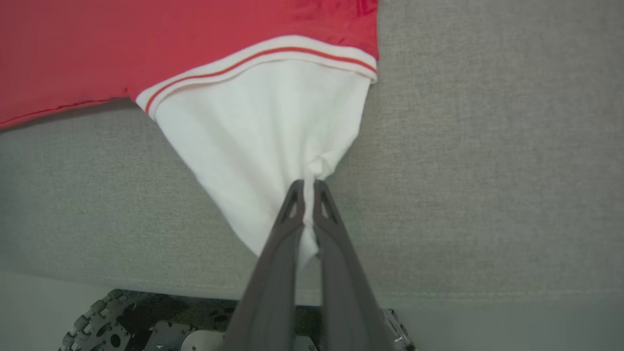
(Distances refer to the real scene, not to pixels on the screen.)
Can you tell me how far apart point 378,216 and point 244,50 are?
136 mm

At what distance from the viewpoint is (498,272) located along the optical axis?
0.15m

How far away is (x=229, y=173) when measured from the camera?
124mm

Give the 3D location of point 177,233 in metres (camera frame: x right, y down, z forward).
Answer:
(-0.105, 0.048, 0.187)

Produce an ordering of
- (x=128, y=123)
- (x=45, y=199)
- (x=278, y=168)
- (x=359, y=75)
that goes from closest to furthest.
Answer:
(x=278, y=168) < (x=359, y=75) < (x=128, y=123) < (x=45, y=199)

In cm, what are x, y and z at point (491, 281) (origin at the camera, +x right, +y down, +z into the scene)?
(11.4, 6.9, 14.7)

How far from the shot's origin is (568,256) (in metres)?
0.14

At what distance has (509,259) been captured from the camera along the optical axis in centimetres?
14.4

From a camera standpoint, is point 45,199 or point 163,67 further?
point 45,199

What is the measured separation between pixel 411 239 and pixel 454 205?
34 millimetres

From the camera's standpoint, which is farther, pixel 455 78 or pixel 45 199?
pixel 45 199

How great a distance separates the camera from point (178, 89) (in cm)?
14.2

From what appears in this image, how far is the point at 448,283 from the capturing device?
0.15 m

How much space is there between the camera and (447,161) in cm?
14.9

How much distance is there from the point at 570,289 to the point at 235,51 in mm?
261

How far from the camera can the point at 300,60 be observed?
0.455 ft

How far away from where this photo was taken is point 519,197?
0.467 ft

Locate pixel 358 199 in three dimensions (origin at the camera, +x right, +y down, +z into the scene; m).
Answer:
(0.032, 0.017, 0.159)

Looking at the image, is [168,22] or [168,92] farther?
[168,22]

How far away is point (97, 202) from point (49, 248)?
82 millimetres

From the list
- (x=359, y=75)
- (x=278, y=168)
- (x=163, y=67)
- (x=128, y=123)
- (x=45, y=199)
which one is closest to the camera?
(x=278, y=168)
